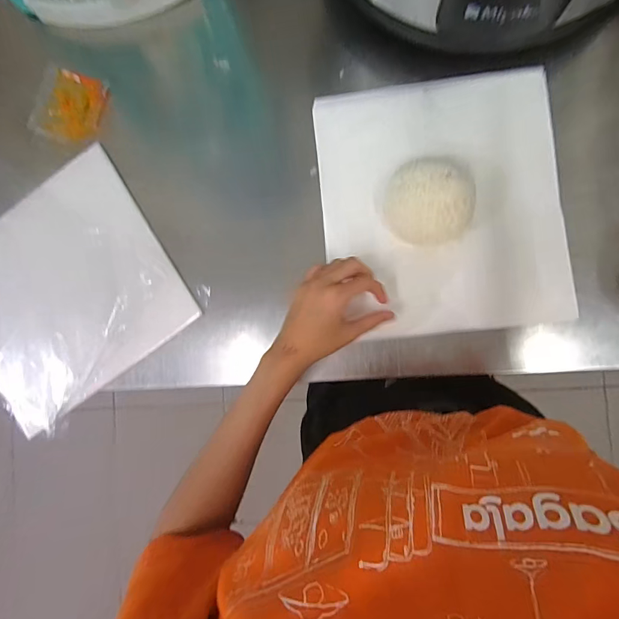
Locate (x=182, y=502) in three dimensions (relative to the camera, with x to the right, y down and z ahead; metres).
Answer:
(-0.111, 0.169, 0.341)

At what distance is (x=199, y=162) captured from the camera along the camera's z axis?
0.69 metres

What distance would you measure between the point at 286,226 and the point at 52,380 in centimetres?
53.7

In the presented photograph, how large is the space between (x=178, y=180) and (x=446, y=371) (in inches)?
21.07

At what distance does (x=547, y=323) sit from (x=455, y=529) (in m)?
0.30

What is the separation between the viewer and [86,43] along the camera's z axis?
1.772 feet

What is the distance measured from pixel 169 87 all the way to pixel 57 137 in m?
0.19

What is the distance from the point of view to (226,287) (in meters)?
0.76

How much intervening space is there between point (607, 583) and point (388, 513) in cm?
9.1

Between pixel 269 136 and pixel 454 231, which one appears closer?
pixel 454 231

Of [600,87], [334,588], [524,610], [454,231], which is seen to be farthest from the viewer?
[600,87]

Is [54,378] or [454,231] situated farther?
[54,378]

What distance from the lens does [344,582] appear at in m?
0.18

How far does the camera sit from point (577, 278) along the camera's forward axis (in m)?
0.41

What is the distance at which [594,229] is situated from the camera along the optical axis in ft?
1.37

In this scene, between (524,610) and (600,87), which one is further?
(600,87)

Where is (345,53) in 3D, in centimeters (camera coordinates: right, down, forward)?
(4.7, -33.7, 51.4)

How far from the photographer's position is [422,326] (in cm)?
42.6

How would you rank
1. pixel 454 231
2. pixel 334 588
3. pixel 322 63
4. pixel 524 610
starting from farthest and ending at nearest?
pixel 322 63
pixel 454 231
pixel 334 588
pixel 524 610

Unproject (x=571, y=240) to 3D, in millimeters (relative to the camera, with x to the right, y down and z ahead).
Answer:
(278, -73, 416)

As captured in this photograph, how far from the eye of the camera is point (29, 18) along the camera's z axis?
51.0 cm

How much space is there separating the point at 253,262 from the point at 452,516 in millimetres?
657

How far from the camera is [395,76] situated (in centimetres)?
48.0
